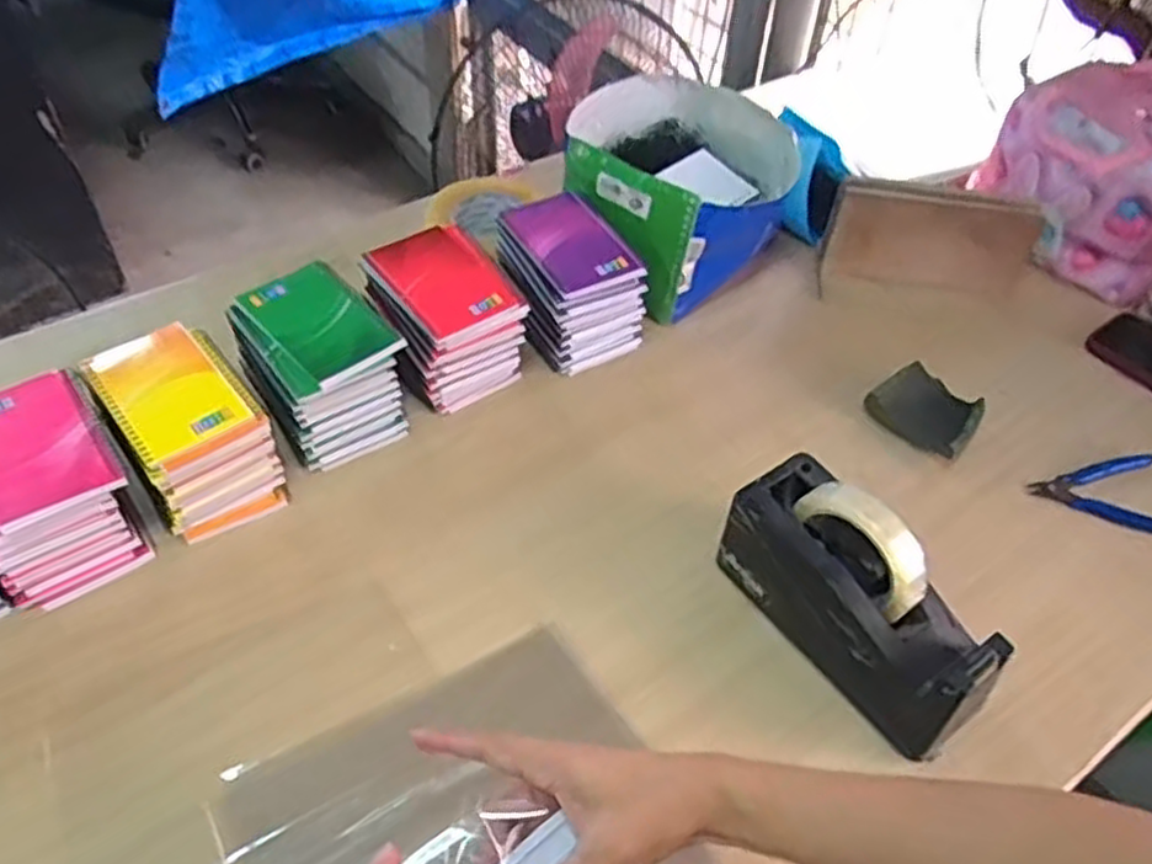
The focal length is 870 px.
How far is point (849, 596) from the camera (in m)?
0.605
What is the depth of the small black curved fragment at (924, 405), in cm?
81.8
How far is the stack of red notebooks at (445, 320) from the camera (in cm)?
81.9
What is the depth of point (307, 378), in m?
0.727
